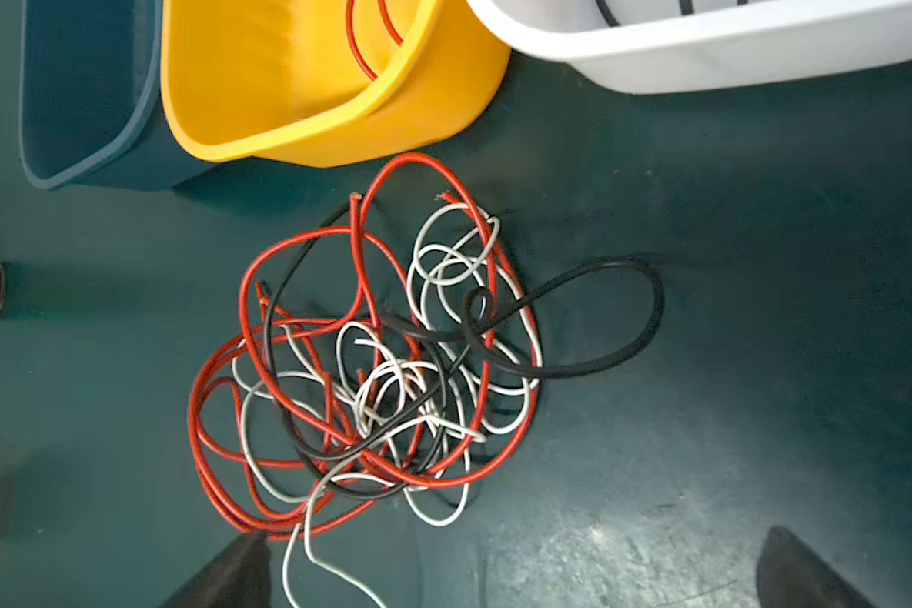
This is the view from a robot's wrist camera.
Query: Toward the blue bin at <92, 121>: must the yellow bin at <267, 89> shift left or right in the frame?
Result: Left.
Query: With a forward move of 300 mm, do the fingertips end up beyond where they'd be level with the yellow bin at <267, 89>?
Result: Yes.
